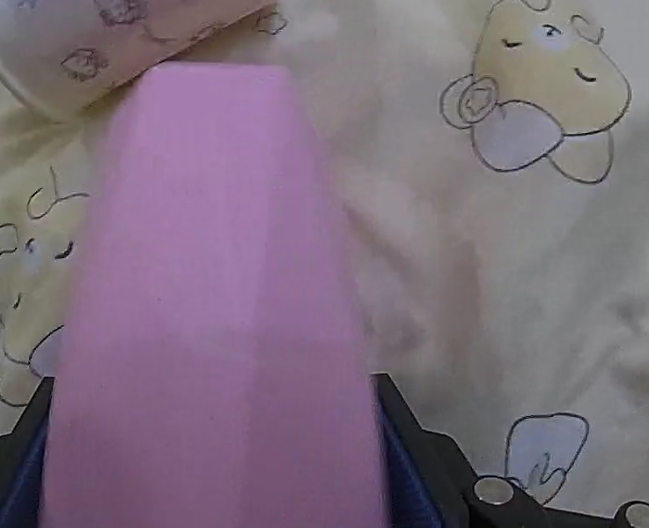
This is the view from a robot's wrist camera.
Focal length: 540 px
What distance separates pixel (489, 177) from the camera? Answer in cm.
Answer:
12.4 centimetres
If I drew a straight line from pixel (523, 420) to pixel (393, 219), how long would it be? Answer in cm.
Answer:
5.6 centimetres
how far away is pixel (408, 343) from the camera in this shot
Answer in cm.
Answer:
12.4 centimetres
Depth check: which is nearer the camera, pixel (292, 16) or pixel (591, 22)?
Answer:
Pixel (591, 22)
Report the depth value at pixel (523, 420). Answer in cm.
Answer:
11.4 centimetres
